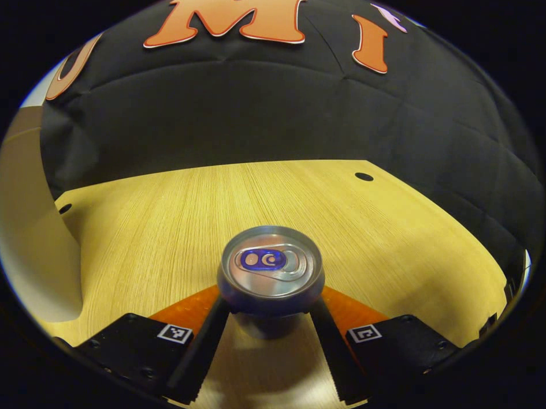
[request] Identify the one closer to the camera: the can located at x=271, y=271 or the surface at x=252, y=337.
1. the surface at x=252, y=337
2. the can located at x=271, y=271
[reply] 2. the can located at x=271, y=271
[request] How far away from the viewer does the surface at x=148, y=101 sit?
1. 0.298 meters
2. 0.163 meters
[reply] 1. 0.298 meters
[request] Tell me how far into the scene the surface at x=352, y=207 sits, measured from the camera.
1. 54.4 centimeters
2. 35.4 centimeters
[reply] 2. 35.4 centimeters
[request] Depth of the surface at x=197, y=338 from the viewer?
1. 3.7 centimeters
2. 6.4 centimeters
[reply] 2. 6.4 centimeters
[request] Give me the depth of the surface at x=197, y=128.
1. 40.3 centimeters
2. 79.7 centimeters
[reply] 1. 40.3 centimeters
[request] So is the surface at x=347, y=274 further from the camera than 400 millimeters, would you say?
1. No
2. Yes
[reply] 1. No
